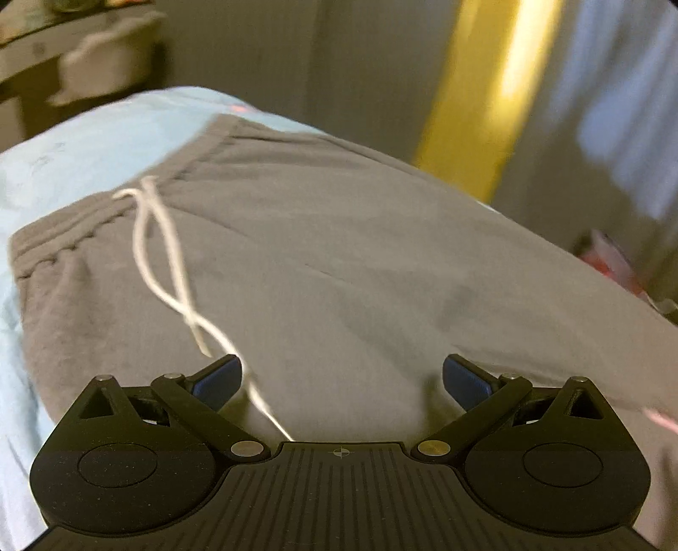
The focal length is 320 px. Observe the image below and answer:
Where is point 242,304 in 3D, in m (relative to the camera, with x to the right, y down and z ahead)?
(-0.062, 0.014, 0.190)

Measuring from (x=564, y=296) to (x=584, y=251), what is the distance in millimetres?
980

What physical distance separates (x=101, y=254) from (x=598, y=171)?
1308mm

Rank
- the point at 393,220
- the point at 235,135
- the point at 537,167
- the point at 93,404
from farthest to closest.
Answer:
1. the point at 537,167
2. the point at 235,135
3. the point at 393,220
4. the point at 93,404

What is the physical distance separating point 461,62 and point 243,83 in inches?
31.24

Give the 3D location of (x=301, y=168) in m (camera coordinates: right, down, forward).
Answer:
(-0.039, -0.109, 0.287)

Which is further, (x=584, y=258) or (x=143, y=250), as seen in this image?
(x=584, y=258)

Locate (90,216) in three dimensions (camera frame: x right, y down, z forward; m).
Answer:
(-0.214, -0.056, 0.201)

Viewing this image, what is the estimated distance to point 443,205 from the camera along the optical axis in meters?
0.300

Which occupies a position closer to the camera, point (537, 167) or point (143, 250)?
point (143, 250)

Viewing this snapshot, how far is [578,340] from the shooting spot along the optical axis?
222 millimetres

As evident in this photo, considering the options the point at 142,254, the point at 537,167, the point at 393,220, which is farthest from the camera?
the point at 537,167

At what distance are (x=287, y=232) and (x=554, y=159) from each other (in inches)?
39.79

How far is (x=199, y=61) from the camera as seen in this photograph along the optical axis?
38.24 inches

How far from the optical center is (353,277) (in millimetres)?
210

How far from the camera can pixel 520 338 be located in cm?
20.9

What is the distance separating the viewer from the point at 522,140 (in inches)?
32.32

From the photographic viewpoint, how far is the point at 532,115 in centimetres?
76.0

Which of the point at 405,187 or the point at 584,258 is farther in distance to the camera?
the point at 584,258

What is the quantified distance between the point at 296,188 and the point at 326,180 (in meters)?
0.033

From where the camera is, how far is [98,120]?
0.341 meters

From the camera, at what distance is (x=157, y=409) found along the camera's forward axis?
0.257 ft

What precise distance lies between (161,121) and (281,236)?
1.017 ft
